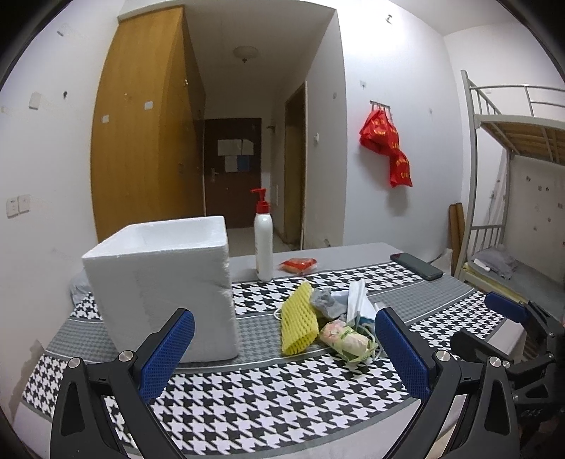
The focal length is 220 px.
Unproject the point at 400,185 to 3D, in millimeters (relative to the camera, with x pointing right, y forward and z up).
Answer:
(943, 1538, 486)

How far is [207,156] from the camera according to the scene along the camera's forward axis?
345.6 cm

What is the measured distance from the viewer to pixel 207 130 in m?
3.29

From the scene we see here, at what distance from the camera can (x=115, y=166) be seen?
42.58 inches

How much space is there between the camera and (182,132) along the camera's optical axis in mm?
1774

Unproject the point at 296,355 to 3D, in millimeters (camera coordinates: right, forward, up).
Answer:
(16, 270, -149)

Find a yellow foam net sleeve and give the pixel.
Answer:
(298, 323)

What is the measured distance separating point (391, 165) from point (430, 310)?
1.43 meters

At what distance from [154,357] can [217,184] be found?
3930 mm

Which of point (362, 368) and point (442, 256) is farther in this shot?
point (442, 256)

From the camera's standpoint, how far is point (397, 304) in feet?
1.22

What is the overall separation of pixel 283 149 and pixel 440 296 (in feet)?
9.58

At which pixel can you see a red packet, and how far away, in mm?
(298,265), 509 mm

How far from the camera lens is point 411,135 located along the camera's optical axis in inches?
56.27

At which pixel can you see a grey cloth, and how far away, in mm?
(327, 301), 283 mm

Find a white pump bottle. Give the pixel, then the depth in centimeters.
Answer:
[263,244], 44.8 centimeters

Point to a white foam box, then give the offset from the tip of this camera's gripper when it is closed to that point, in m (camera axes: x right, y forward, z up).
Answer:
(161, 288), offset (-0.128, 0.068, -0.010)

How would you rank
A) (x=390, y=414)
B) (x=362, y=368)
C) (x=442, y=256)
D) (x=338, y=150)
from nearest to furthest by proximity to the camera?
(x=390, y=414), (x=362, y=368), (x=338, y=150), (x=442, y=256)

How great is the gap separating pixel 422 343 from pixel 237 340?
0.751 feet

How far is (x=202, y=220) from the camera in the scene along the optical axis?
0.34 m

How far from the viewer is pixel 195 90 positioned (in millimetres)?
2126

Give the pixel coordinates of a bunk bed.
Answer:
[473, 159]

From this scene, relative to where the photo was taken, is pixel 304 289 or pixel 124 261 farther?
pixel 304 289
